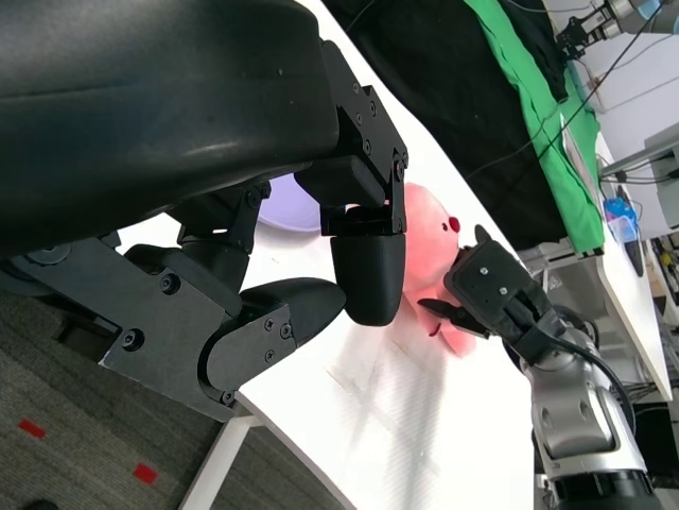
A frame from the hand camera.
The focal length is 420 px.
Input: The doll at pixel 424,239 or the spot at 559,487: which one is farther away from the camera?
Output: I think the doll at pixel 424,239.
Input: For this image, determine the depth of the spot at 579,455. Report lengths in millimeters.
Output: The spot at 579,455 sits about 304 millimeters away.
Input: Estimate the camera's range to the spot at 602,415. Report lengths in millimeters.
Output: I'd say 301 millimeters.
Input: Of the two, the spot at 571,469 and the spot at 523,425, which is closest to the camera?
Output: The spot at 571,469.
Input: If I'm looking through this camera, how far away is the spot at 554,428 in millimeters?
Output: 317 millimeters or so.
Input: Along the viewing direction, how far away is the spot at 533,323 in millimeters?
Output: Somewhere near 335 millimeters.
